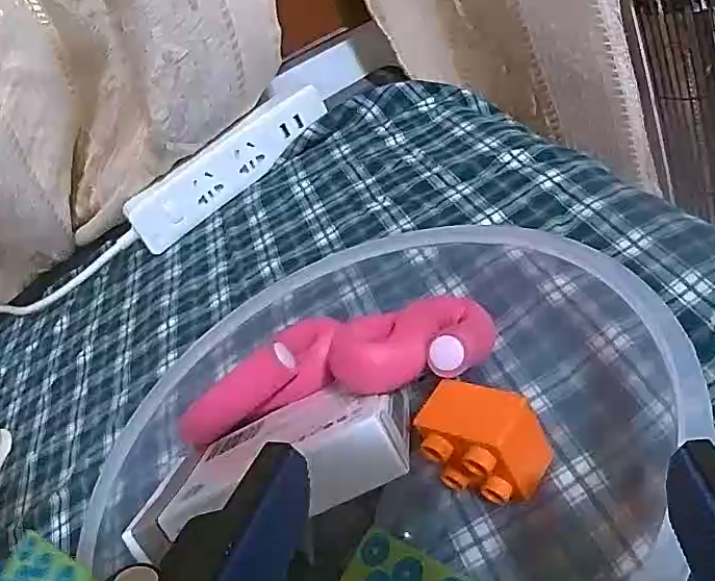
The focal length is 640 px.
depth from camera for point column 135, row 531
7.7 inches.
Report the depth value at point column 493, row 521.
7.4 inches.
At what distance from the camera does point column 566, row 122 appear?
21.3 inches.
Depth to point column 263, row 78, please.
19.5 inches.
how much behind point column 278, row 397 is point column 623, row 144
11.2 inches.
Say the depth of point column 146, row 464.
10.0 inches.
